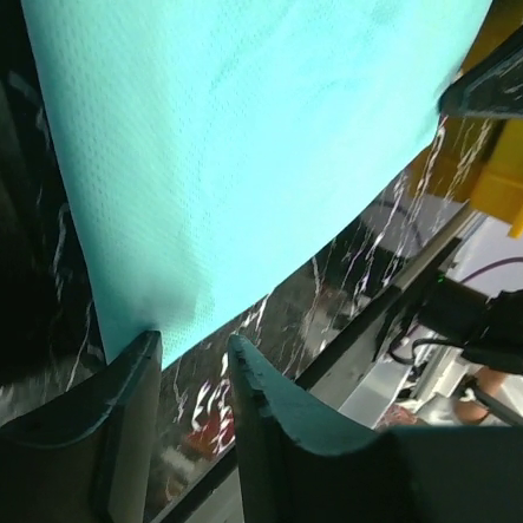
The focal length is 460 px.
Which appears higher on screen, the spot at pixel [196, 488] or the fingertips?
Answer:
the fingertips
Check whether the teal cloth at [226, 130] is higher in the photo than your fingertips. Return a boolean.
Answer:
true
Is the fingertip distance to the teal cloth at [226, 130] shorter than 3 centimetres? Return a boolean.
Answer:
false
